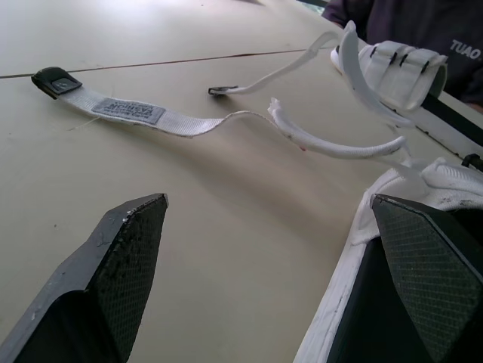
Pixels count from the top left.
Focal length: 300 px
What's the as-the-crow-flies distance from the black buckle located at 54,81 to the grey label located at 130,110 (cm)? Just the number.
Answer: 4.9
Any idea how wide the black buckle located at 54,81 is (cm)? Just the number.
Answer: 2.1
